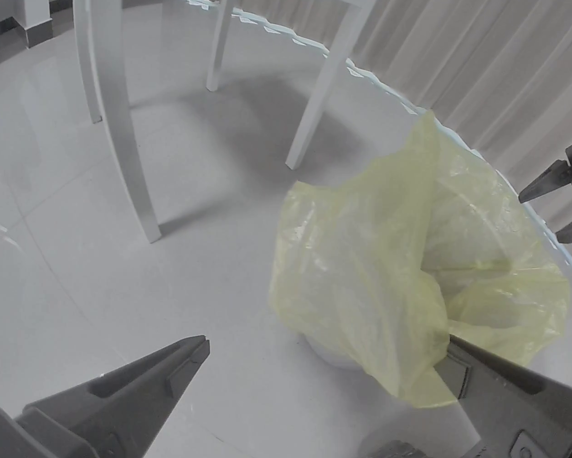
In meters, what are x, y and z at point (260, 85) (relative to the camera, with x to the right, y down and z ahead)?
(-0.093, -0.480, 0.720)

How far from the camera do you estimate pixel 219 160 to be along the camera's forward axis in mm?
491

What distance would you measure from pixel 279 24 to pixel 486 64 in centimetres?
121.1

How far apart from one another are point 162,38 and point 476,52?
1460 mm

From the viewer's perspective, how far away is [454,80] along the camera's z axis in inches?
35.31

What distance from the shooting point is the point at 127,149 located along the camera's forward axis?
215 mm

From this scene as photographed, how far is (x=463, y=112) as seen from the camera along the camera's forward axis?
0.939m

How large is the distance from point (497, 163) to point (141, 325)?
1.607m

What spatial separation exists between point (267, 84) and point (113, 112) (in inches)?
27.42

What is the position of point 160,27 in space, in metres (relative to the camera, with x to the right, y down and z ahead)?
(-0.639, -0.961, 0.848)

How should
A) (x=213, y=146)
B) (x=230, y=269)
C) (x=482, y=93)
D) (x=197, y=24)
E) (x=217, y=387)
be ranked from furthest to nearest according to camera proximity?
1. (x=197, y=24)
2. (x=482, y=93)
3. (x=213, y=146)
4. (x=230, y=269)
5. (x=217, y=387)

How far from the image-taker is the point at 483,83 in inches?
30.90

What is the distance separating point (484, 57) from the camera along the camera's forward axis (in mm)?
719

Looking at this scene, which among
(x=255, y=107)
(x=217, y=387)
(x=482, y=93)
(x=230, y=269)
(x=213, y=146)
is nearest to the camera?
(x=217, y=387)

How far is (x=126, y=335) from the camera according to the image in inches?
11.01

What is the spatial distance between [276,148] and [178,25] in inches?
41.30

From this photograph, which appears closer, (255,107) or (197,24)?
(255,107)

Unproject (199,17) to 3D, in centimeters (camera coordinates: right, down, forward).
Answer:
(-55.2, -125.5, 107.1)

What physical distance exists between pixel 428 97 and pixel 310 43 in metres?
0.769

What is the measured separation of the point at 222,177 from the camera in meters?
0.469

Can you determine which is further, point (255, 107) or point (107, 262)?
point (255, 107)

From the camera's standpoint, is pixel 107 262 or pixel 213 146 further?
pixel 213 146

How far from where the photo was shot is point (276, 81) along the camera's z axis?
770mm
